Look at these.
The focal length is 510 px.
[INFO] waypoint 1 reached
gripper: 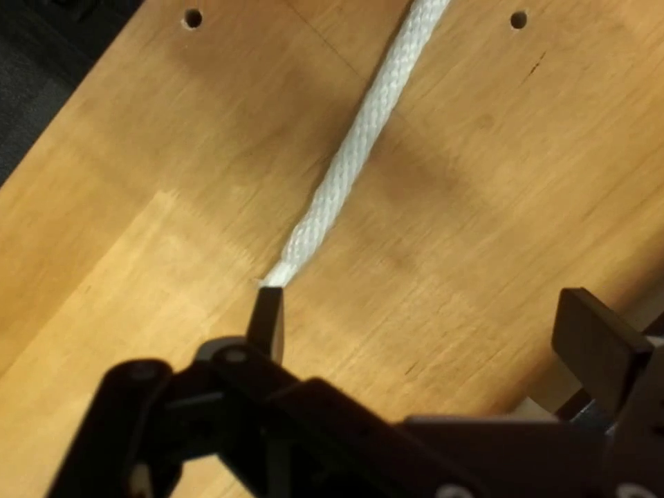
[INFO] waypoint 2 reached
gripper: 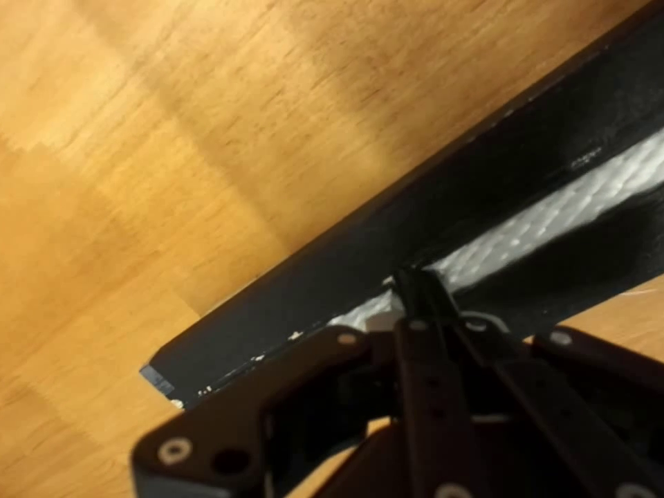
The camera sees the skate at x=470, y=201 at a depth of 15 centimetres.
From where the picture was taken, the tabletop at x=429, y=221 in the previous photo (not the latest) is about 31 centimetres away.
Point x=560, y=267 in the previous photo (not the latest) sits 32 centimetres from the camera.
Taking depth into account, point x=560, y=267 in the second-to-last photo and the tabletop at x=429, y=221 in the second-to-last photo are 9 centimetres apart.
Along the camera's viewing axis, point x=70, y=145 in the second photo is 23 centimetres out.
